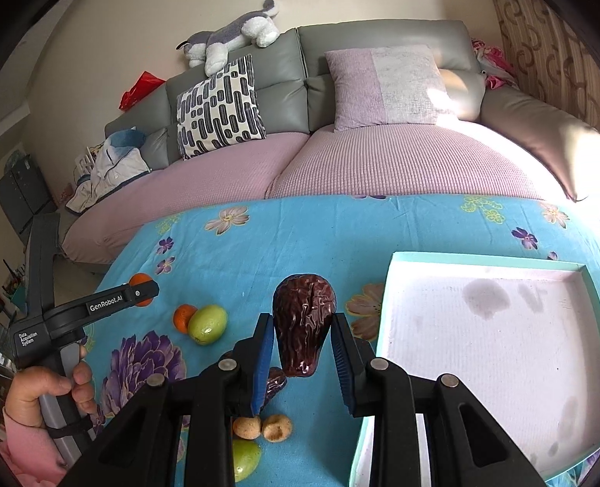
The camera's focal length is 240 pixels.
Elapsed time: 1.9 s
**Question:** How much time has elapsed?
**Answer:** The elapsed time is 1.9 s.

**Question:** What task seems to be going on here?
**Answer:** Someone seems to be using hand-held grippers to pick up small fruits, probably to put them in the white tray.

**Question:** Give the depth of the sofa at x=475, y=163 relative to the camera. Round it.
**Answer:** About 38 centimeters.

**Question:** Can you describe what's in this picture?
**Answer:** A black gripper holds a wrinkled dark red-brown date-like fruit over a table with a blue floral cloth, with other small fruits, a white tray with a pale green rim, a second hand-held gripper on the left, and a grey sofa with cushions behind.

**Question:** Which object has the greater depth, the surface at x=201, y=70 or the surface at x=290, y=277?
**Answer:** The surface at x=201, y=70, I'd say.

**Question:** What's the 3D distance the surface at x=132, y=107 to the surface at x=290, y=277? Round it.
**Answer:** I get 179 centimeters.

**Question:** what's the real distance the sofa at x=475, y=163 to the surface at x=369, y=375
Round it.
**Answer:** They're about 52 centimeters apart.

